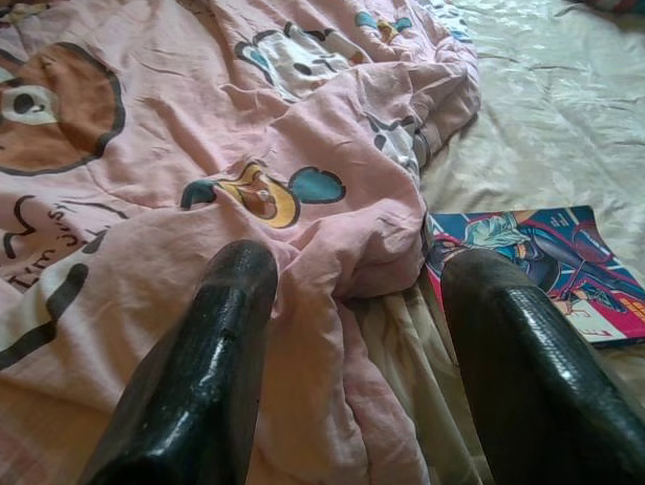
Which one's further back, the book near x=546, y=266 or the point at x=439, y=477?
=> book near x=546, y=266
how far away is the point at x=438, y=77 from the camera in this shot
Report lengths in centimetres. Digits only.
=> 48.8
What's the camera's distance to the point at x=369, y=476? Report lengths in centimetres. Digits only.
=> 25.8
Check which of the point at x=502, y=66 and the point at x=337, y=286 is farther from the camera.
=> point at x=502, y=66
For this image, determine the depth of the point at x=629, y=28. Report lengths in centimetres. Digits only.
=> 87.6
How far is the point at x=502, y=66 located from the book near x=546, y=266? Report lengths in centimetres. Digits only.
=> 44.0
